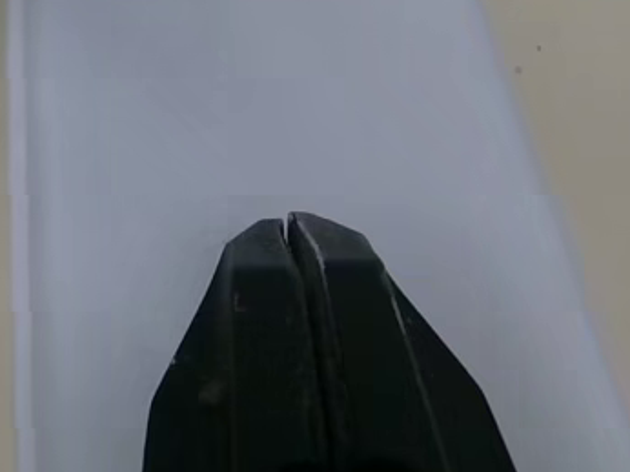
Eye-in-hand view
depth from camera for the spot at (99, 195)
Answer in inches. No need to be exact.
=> 4 in
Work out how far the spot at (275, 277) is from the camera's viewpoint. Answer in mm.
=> 74 mm
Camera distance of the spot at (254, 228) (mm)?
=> 88 mm
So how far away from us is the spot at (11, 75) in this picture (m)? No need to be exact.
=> 0.12 m
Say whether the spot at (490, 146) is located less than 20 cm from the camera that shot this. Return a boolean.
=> true
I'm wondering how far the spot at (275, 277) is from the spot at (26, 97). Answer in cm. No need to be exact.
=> 7 cm
